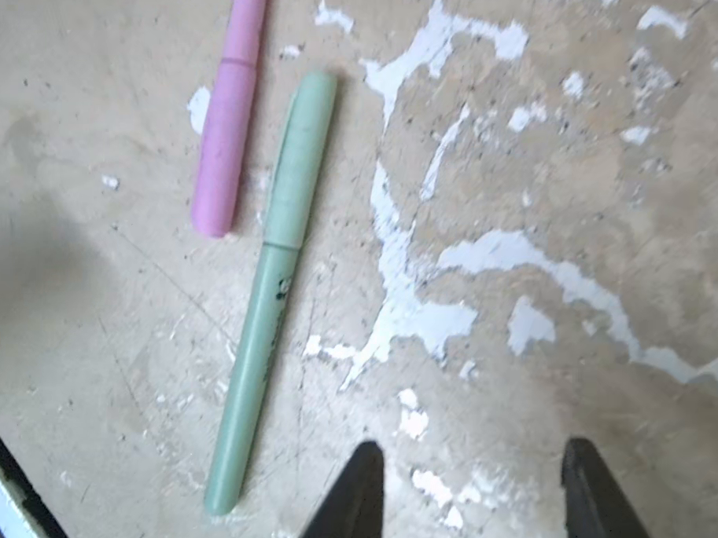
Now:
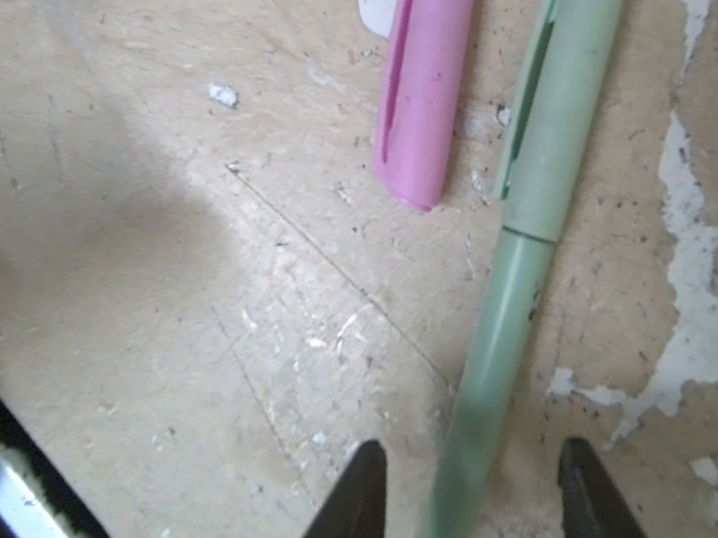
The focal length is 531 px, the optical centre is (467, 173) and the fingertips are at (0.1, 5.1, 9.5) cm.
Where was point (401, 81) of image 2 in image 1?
[204, 160]
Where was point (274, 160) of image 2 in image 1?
[139, 218]
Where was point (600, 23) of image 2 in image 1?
[310, 111]
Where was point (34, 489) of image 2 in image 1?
out of view
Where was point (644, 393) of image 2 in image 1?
[366, 347]
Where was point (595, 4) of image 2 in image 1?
[307, 101]
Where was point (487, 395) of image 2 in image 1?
[253, 353]
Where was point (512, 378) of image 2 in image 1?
[269, 341]
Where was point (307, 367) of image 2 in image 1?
[155, 350]
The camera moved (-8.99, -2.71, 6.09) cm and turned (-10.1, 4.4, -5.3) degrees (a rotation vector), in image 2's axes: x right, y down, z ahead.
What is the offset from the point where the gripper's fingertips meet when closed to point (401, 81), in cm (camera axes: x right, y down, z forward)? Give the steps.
Same point in image 1: (204, 160)
Lens distortion: small
With the camera's turn undone = (204, 160) rotated by (10.1, -4.4, 5.3) degrees = (151, 34)
Disparity in x = 151 - 401 = -250 px
Pixels from centre = 151 - 467 = -316 px
Depth = (focal length * move right - pixels from centre * move ahead) / disparity = (531 * (-8.99) - (-316) * 6.09) / (-250) = (-4773.69 - (-1924.44)) / (-250) = -2849.25 / (-250) = 11.4 cm
Right of the camera ≈ -1.4 cm
Down from the camera ≈ -1.8 cm
From the fingertips = (right, down, depth) - fingertips = (-1.4, -1.8, 11.4) - (0.1, 5.1, 9.5) = (-1.5, -6.9, 1.9) cm
Between the fingers? no
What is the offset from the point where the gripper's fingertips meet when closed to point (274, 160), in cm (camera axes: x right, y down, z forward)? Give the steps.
Same point in image 1: (139, 218)
Lens distortion: small
With the camera's turn undone = (139, 218) rotated by (10.1, -4.4, 5.3) degrees = (79, 90)
Disparity in x = 79 - 274 = -195 px
Pixels from centre = 79 - 467 = -388 px
Depth = (focal length * move right - pixels from centre * move ahead) / disparity = (531 * (-8.99) - (-388) * 6.09) / (-195) = (-4773.69 - (-2362.92)) / (-195) = -2410.77 / (-195) = 12.4 cm
Right of the camera = (x - centre x) * depth / focal length = (274 - 467) * 12.4 / 531 = -4.5 cm
Down from the camera = (y - centre y) * depth / focal length = (160 - 173) * 12.4 / 531 = -0.3 cm
From the fingertips = (right, down, depth) - fingertips = (-4.5, -0.3, 12.4) - (0.1, 5.1, 9.5) = (-4.6, -5.4, 2.9) cm
Between the fingers? no
